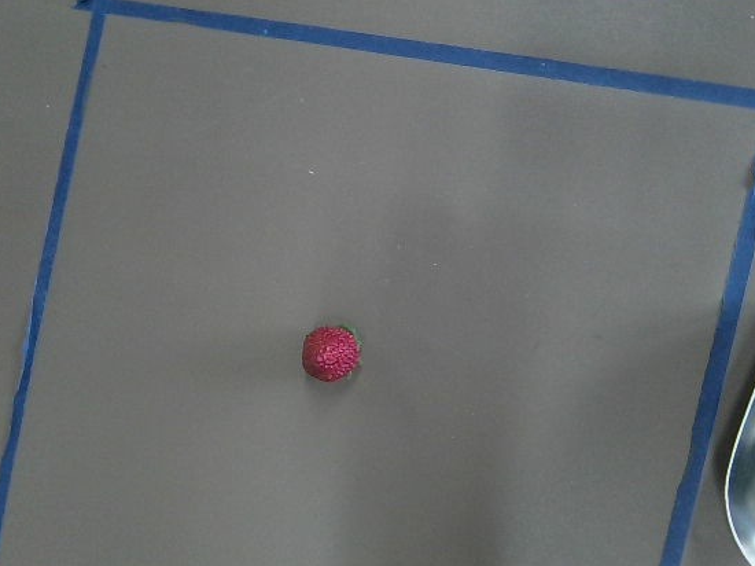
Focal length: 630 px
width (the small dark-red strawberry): 1.3 inches
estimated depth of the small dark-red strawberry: 13.4 inches
